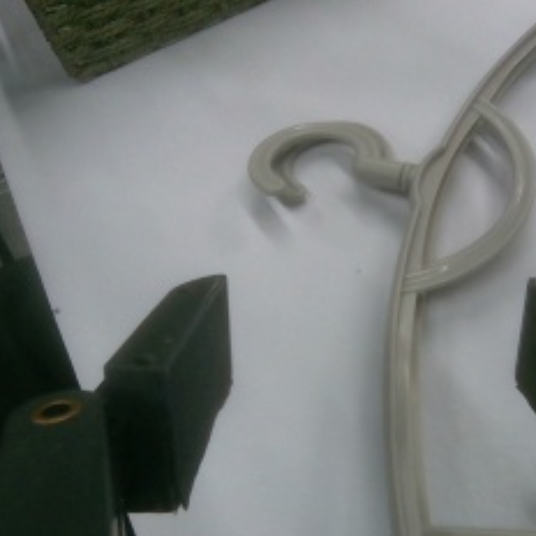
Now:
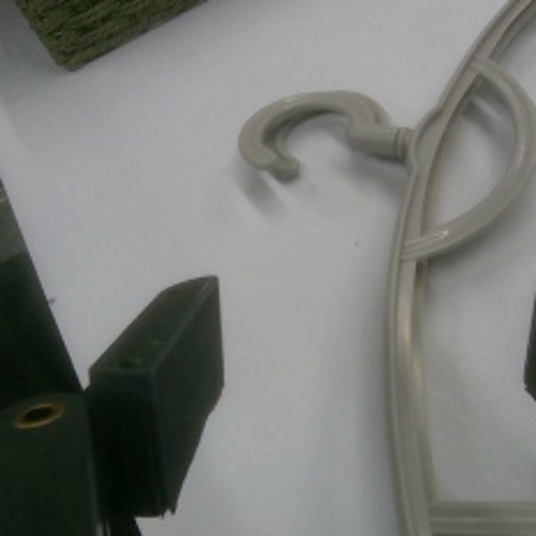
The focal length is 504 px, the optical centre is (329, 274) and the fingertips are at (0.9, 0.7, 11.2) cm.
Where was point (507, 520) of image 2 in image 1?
out of view
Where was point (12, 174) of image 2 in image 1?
[17, 177]
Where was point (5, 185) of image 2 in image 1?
[11, 188]
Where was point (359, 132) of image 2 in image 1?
[365, 165]
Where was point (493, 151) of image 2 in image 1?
[491, 190]
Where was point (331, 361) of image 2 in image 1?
[331, 385]
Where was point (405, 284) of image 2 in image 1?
[405, 314]
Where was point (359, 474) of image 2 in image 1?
[355, 496]
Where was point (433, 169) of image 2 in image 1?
[435, 205]
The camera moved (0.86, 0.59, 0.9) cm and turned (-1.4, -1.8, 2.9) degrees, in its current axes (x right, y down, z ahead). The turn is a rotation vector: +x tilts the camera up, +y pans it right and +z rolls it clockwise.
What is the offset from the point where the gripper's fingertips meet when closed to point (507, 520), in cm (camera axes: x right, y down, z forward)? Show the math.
Match in image 1: out of view, so can't triangulate
Estimated depth ≈ 15.0 cm
Right of the camera = (x - centre x) * depth / focal length = (507 - 329) * 15.0 / 504 = 5.3 cm
Down from the camera = (y - centre y) * depth / focal length = (520 - 274) * 15.0 / 504 = 7.3 cm
Offset = (right, down, depth) - fingertips = (5.3, 7.3, 15.0) - (0.9, 0.7, 11.2) = (4.4, 6.6, 3.8) cm
Is that point where the fingertips would close? no
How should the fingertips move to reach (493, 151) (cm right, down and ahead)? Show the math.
Match in image 1: (491, 190)
Lens distortion: small
Corrected for the turn = (491, 190) rotated by (1.4, 1.8, -2.9) degrees = (505, 168)
Disparity in y = 168 - 151 = 17 px
Pixels from centre = 168 - 274 = -106 px
Depth = (focal length * move down - pixels from centre * move ahead) / disparity = (504 * 0.59 - (-106) * 0.9) / 17 = (297.36 - (-95.4)) / 17 = 392.76 / 17 = 23.1 cm
Right of the camera = (x - centre x) * depth / focal length = (493 - 329) * 23.1 / 504 = 7.5 cm
Down from the camera = (y - centre y) * depth / focal length = (151 - 274) * 23.1 / 504 = -5.6 cm
Offset = (right, down, depth) - fingertips = (7.5, -5.6, 23.1) - (0.9, 0.7, 11.2) = (6.6, -6.3, 11.9) cm
Is that point where the fingertips would close? no
